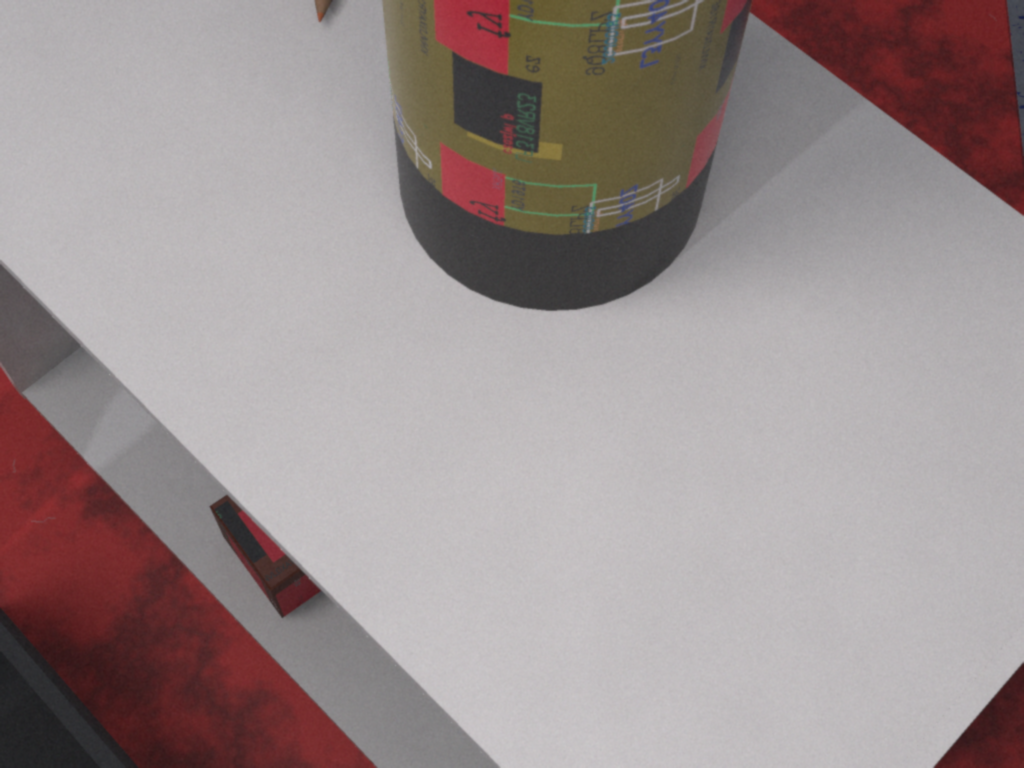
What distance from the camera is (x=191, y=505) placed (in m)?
0.62

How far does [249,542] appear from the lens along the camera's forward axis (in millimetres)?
573

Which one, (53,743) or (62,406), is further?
(62,406)

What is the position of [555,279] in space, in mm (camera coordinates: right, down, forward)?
(12, -28, 389)

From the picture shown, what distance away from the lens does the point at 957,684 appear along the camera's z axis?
0.36m

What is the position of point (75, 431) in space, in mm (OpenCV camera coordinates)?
(-189, 21, 634)

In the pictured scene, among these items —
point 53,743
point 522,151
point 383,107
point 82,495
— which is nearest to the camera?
point 522,151

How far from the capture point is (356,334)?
40.0cm

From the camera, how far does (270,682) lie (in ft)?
1.95

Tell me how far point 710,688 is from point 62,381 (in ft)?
1.26

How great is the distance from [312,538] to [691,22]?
0.16 metres

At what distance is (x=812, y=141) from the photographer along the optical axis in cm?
43.1

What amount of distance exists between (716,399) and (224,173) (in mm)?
155

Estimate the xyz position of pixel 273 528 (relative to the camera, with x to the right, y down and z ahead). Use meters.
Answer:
(-0.061, 0.037, 0.375)

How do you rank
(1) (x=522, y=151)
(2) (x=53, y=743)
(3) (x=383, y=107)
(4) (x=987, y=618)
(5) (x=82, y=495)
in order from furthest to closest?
(5) (x=82, y=495)
(2) (x=53, y=743)
(3) (x=383, y=107)
(4) (x=987, y=618)
(1) (x=522, y=151)

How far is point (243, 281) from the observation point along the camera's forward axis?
40.6cm

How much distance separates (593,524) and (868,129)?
151 millimetres

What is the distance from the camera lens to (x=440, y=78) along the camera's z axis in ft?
1.08

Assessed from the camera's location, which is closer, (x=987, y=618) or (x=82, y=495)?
(x=987, y=618)

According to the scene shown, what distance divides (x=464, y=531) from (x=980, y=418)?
142mm

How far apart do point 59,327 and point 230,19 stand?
230 mm

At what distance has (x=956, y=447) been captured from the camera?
0.39 m

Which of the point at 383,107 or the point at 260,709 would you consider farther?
the point at 260,709
